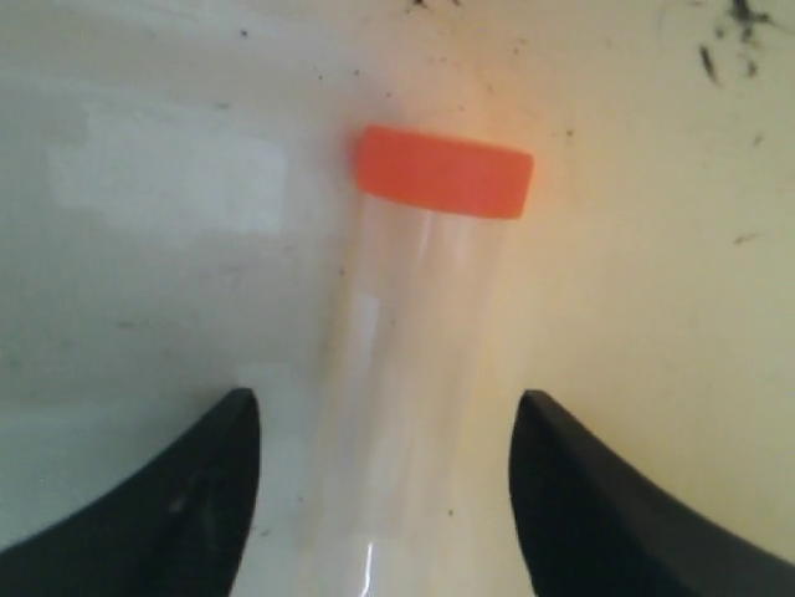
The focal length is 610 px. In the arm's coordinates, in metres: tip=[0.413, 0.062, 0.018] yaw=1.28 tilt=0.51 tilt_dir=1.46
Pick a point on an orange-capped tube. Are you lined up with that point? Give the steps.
Orange-capped tube: at (420, 270)
Spot straight below the gripper: (341, 386)
Offset right in the picture ≈ 0.018 m
Offset up in the picture ≈ 0.026 m
Picture right, in the arm's axes = (cos(yaw), sin(yaw)) = (cos(1.28), sin(1.28)) = (0.287, 0.958)
Picture up, in the arm's axes = (-sin(yaw), cos(yaw)) = (-0.958, 0.287)
Move = offset right × picture right + offset up × picture up = 0.018 × (0.287, 0.958) + 0.026 × (-0.958, 0.287) = (-0.020, 0.025) m
Target = tip + move = (0.413, 0.062) + (-0.020, 0.025) = (0.393, 0.087) m
Length of the move = √((-0.020)² + 0.025²) = 0.032 m
Lined up (within 0.02 m)? 0.032 ≥ 0.02, so no
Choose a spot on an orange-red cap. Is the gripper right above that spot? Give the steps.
Orange-red cap: at (404, 167)
Spot straight below the gripper: (341, 386)
Offset right in the picture ≈ 0.009 m
Offset up in the picture ≈ 0.051 m
Picture right, in the arm's axes = (cos(yaw), sin(yaw)) = (cos(1.28), sin(1.28)) = (0.287, 0.958)
Picture up, in the arm's axes = (-sin(yaw), cos(yaw)) = (-0.958, 0.287)
Move = offset right × picture right + offset up × picture up = 0.009 × (0.287, 0.958) + 0.051 × (-0.958, 0.287) = (-0.046, 0.023) m
Target = tip + move = (0.413, 0.062) + (-0.046, 0.023) = (0.367, 0.085) m
Length of the move = √((-0.046)² + 0.023²) = 0.051 m
Lined up (within 0.02 m)? 0.051 ≥ 0.02, so no
